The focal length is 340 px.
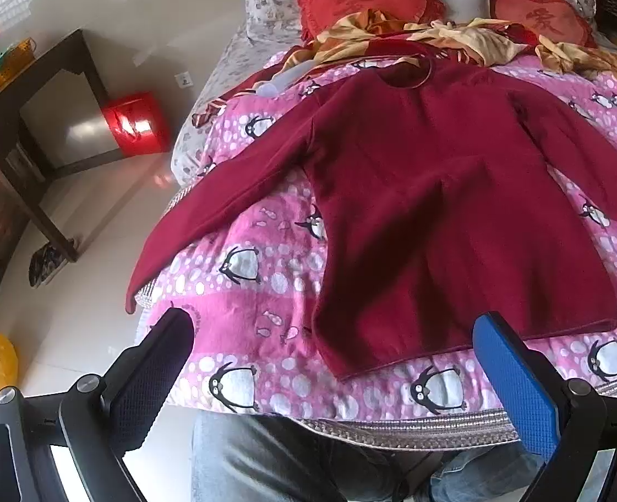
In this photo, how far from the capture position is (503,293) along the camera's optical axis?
0.30 meters

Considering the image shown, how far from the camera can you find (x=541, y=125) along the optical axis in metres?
0.40

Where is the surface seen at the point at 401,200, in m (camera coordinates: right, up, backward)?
(0.104, 0.056, -0.367)

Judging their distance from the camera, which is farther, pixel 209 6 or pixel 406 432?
pixel 209 6

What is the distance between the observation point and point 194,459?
0.964ft

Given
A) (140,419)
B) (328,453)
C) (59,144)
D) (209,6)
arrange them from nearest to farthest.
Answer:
(140,419)
(328,453)
(209,6)
(59,144)

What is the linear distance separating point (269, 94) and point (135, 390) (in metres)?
0.58

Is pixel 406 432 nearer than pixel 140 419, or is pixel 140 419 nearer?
pixel 140 419

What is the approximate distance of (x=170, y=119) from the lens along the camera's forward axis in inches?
62.44

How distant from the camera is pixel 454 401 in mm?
268

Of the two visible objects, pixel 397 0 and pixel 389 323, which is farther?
pixel 397 0

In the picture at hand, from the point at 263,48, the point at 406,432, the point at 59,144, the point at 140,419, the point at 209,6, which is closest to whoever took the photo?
the point at 140,419

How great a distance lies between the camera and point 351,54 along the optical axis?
546mm

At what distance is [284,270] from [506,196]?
288mm

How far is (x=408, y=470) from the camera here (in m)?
0.62

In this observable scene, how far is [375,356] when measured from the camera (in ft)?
0.96

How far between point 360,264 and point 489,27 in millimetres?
661

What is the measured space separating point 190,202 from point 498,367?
462mm

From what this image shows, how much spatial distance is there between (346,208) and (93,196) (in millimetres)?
1643

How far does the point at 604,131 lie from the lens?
38.8cm

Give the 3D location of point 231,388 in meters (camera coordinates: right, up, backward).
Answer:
(-0.073, -0.128, -0.292)

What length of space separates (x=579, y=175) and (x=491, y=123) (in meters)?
0.15

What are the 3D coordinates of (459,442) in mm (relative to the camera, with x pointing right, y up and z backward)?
(133, -179, -252)
